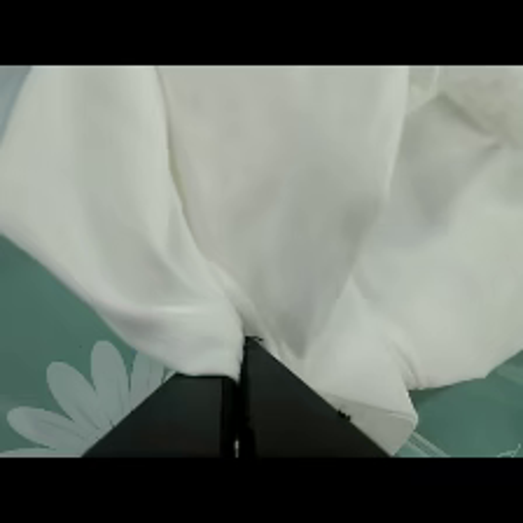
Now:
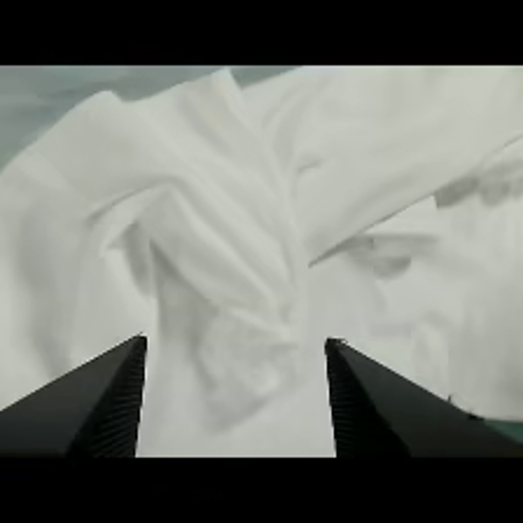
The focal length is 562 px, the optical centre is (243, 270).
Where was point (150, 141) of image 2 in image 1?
out of view
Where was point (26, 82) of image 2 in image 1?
out of view
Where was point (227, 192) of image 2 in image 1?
out of view
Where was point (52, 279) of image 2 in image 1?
out of view
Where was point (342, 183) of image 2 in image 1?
out of view
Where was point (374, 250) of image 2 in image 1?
out of view
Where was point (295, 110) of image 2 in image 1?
out of view
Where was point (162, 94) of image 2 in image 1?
out of view
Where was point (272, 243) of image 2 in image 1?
out of view
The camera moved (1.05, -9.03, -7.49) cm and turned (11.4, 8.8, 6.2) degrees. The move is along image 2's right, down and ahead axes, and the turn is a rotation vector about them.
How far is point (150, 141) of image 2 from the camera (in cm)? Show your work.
In image 1: out of view, so can't triangulate
Estimated depth ≈ 29.6 cm
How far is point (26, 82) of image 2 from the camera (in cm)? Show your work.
In image 1: out of view, so can't triangulate
Estimated depth ≈ 25.9 cm
